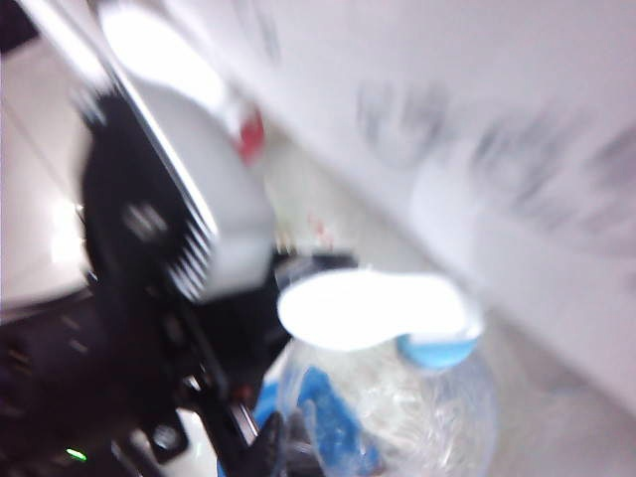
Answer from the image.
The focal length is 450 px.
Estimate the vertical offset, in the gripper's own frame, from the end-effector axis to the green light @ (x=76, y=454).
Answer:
59 millimeters down
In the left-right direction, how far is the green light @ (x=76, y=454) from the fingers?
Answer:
74 millimeters to the left
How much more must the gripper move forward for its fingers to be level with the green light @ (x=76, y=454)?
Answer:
27 millimeters
